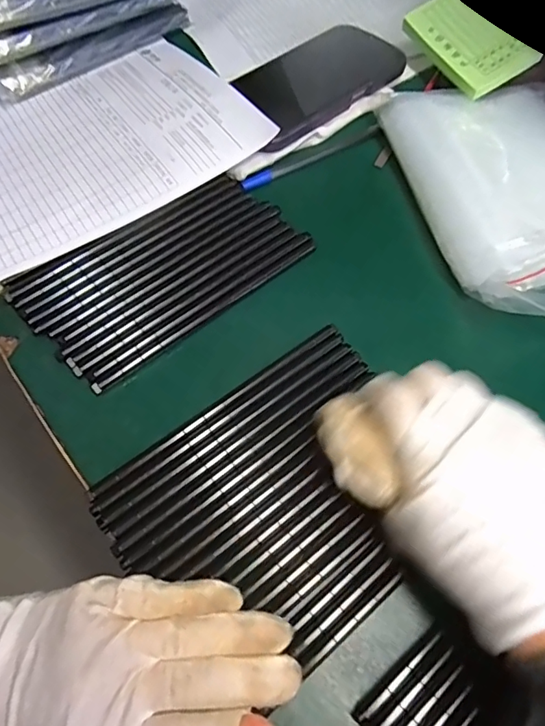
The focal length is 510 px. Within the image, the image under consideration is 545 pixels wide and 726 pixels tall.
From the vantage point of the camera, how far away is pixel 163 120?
398 mm

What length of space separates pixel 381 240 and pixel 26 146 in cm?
28.0

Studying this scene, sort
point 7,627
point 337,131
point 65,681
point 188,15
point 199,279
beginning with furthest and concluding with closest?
point 188,15 → point 337,131 → point 199,279 → point 7,627 → point 65,681

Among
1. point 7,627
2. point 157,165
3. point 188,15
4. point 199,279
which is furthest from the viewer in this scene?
point 188,15

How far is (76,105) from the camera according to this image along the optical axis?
16.60 inches

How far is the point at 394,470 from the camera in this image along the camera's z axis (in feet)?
0.75

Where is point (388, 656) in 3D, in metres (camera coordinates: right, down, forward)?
(0.056, 0.142, 0.245)

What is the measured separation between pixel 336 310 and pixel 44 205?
0.22 meters

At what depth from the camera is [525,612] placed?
195mm

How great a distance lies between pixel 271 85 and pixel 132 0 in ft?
0.49

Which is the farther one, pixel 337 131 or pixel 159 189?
pixel 337 131

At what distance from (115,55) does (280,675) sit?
1.614ft

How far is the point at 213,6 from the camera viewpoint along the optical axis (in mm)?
495

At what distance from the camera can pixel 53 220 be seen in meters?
0.35

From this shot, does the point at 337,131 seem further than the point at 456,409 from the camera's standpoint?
Yes

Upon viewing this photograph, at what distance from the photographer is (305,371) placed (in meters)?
0.31

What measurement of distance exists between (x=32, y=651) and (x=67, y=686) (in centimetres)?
3.0

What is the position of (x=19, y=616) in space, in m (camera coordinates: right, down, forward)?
(-0.122, 0.122, 0.244)

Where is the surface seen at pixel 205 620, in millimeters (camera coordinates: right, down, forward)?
(-30, 117, 231)

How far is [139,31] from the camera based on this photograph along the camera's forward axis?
18.04 inches

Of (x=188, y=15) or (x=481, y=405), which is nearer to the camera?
(x=481, y=405)

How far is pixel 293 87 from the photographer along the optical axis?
41.3 centimetres

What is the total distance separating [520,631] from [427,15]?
0.46 meters
